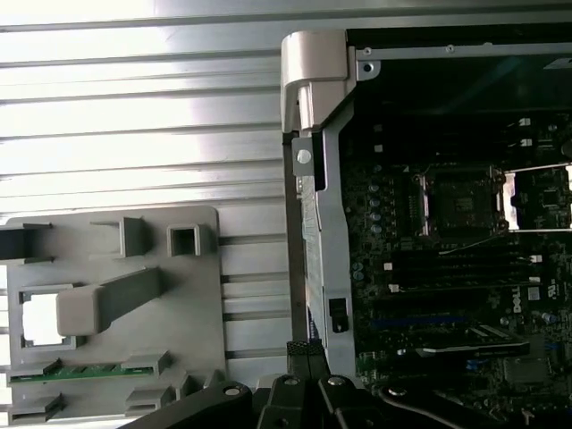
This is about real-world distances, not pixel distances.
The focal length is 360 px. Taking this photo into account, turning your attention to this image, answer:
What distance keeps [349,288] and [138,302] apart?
0.200 m

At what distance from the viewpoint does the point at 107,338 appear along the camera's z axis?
1.187 feet

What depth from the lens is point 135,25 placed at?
37.8cm

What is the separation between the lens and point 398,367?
1.149ft

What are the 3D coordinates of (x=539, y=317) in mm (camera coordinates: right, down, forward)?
(260, 101, 357)

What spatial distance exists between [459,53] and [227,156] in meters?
0.236

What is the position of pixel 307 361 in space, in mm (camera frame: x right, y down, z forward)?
(9, 56, 139)

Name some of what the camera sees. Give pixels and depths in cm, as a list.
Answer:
- socket [458,202]: 35.6 cm
- cpu [40,319]: 34.6 cm
- green memory stick [80,370]: 34.5 cm

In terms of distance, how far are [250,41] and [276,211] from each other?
18.5cm

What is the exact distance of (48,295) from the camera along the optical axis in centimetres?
34.7

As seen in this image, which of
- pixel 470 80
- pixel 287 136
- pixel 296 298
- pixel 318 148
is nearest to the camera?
pixel 318 148

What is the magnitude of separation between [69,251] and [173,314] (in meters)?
0.126

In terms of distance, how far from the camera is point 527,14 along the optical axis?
385mm

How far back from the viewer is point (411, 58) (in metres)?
0.210

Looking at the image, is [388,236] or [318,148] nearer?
[318,148]

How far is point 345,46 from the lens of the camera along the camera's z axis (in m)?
0.208

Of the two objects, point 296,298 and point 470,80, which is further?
point 296,298

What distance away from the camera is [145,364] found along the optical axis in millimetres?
340
